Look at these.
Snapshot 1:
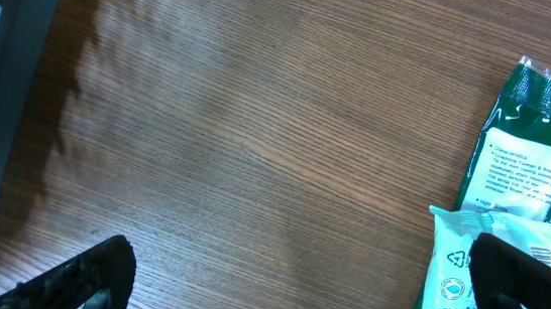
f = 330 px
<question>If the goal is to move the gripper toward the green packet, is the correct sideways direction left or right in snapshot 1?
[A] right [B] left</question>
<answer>A</answer>
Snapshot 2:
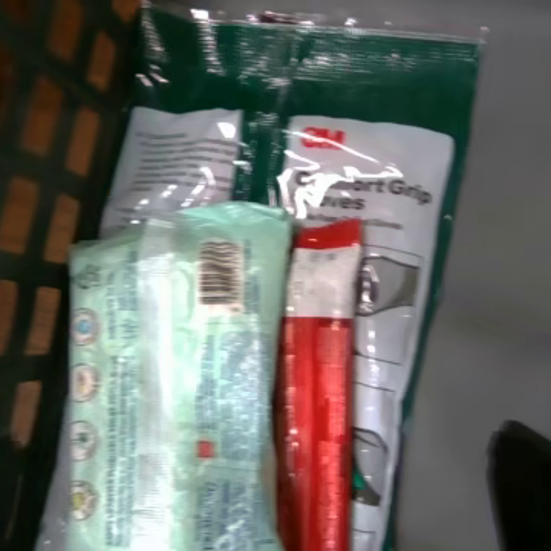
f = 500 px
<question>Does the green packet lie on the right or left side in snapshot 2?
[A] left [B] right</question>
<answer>A</answer>
